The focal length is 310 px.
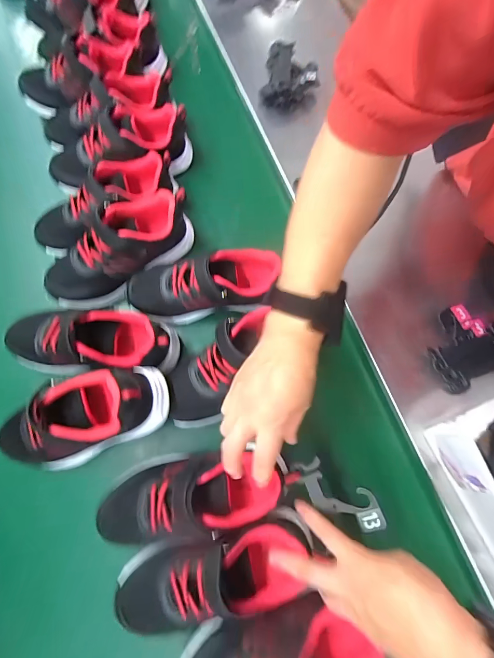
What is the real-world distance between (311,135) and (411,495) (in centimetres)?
55.0

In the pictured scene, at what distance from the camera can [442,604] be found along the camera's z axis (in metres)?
0.21

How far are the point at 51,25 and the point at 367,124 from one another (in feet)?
2.31

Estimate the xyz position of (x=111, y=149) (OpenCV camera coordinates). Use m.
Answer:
(-0.194, -0.257, 0.444)

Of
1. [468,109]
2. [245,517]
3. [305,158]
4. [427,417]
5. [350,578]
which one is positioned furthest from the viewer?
[305,158]

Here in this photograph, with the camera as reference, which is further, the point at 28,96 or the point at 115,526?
the point at 28,96

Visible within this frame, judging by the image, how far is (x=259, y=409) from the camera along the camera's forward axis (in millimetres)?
268

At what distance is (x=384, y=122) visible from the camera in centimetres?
21.0

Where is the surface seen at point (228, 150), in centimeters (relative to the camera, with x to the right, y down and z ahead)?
(-3.2, -30.7, 53.2)

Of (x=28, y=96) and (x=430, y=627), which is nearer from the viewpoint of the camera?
(x=430, y=627)

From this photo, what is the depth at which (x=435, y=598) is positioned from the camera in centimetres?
21.7

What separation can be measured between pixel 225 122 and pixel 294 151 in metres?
0.14

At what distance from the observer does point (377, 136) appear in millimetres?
216

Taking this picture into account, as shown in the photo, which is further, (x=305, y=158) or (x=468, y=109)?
(x=305, y=158)

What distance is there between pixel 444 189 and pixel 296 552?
1.807 feet

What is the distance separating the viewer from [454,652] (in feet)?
0.64

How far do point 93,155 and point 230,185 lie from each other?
0.686ft

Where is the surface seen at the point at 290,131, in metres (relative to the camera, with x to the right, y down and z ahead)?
(0.074, -0.332, 0.522)

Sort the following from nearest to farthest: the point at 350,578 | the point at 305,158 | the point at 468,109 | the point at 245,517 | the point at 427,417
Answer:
the point at 468,109, the point at 350,578, the point at 245,517, the point at 427,417, the point at 305,158

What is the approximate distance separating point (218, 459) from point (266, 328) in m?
0.17

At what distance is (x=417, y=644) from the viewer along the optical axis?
210 millimetres

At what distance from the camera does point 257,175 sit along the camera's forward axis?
1.730 ft

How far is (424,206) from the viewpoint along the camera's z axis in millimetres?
514
